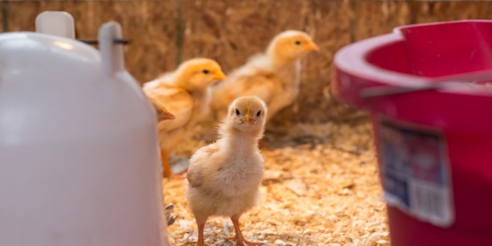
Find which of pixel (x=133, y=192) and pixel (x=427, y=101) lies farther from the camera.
pixel (x=133, y=192)
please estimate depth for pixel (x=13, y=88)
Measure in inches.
25.3in
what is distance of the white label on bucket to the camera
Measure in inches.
23.3in
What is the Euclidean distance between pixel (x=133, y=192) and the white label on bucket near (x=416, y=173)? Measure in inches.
8.5in
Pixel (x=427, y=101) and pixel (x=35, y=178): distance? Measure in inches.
11.0in
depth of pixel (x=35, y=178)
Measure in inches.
25.5in
